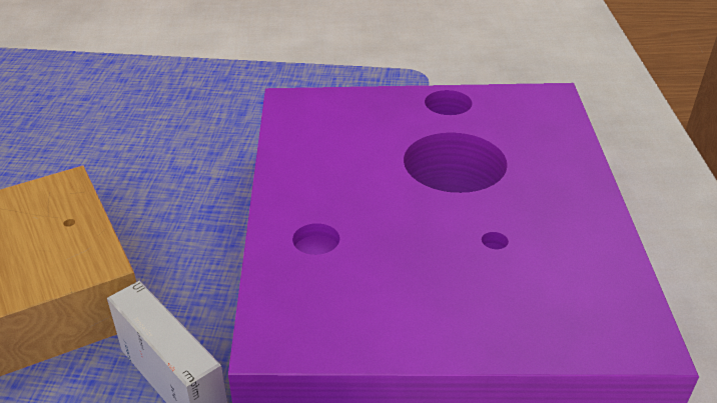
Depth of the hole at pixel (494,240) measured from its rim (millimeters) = 6
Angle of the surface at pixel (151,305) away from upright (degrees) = 89
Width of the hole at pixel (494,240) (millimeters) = 10
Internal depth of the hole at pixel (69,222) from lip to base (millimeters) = 3
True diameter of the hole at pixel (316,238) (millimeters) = 19
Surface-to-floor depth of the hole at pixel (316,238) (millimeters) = 7
